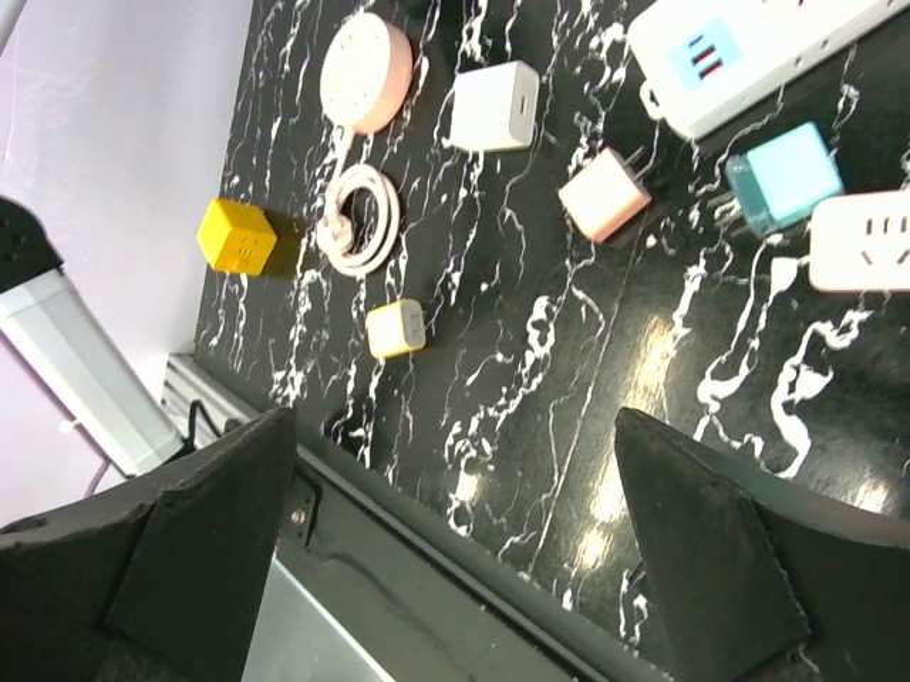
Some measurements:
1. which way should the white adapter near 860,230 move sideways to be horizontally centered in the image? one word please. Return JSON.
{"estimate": "left"}
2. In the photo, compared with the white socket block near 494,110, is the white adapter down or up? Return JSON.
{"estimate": "down"}
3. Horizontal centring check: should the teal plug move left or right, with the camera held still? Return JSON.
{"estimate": "left"}
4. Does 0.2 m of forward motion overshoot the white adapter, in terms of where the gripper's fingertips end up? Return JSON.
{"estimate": true}
